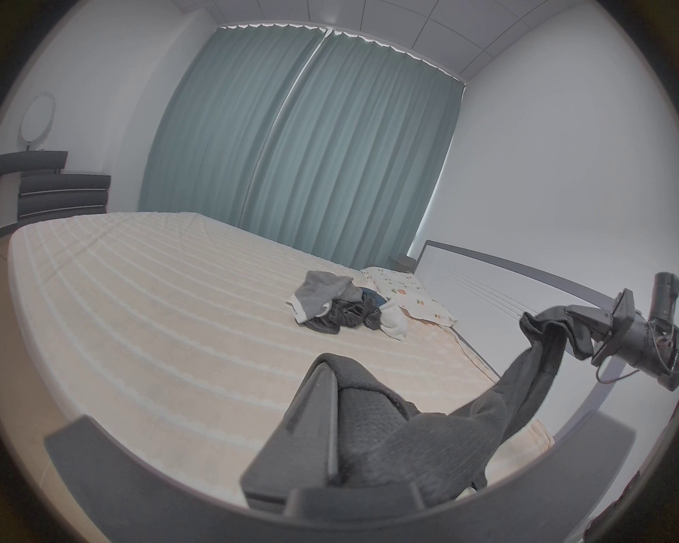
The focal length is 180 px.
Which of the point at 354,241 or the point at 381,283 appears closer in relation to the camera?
the point at 381,283

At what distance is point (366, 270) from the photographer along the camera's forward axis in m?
1.429

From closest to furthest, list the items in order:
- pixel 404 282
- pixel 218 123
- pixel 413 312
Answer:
pixel 413 312 < pixel 404 282 < pixel 218 123

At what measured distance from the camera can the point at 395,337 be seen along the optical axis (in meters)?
0.630

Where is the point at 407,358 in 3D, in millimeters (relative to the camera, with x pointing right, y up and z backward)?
(219, -278, -528)

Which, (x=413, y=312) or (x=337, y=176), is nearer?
(x=413, y=312)

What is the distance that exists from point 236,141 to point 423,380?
2.288 meters

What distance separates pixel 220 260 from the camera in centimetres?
69.0

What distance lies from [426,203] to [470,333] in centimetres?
138.9

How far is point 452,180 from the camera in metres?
1.342

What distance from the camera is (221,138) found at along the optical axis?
1.440m

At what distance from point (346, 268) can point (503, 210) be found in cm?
110.9

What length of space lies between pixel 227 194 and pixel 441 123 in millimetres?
2334

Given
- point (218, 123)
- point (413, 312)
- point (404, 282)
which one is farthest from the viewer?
point (218, 123)

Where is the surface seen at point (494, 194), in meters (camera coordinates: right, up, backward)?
(0.918, 0.455, -0.829)

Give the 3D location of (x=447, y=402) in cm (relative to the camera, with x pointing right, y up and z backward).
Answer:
(28.3, -34.1, -36.9)

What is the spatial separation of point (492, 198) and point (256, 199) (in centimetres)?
191.6

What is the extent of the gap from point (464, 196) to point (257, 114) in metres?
2.029

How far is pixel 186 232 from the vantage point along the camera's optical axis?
81.6 centimetres

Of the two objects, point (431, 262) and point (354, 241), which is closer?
point (431, 262)

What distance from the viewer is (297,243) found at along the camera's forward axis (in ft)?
5.787

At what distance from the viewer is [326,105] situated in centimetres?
139.7

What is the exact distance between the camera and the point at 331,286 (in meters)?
0.593
